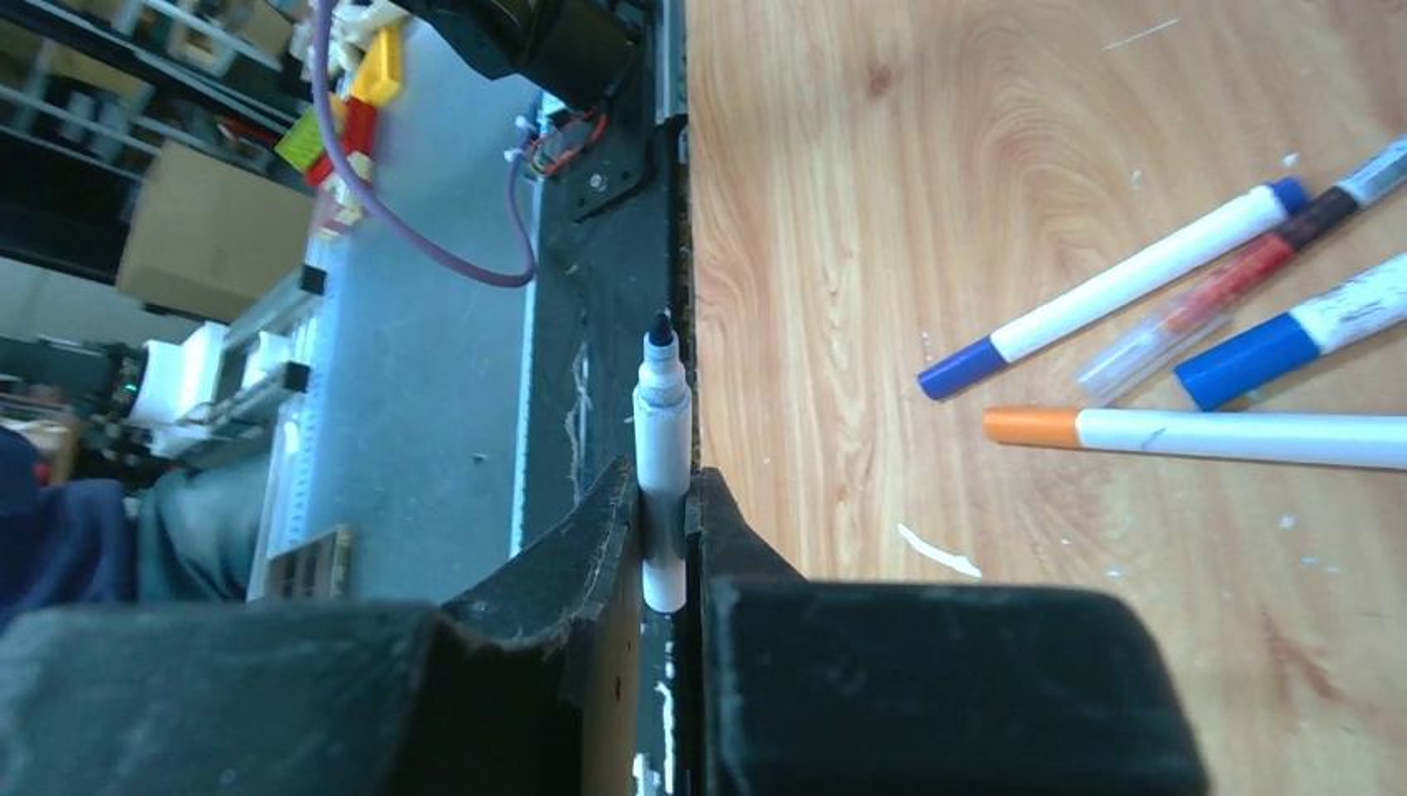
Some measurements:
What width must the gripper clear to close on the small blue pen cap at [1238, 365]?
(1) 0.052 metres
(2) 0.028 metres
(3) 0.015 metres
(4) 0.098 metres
3

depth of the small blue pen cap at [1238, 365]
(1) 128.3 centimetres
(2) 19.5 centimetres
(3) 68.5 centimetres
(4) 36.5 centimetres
2

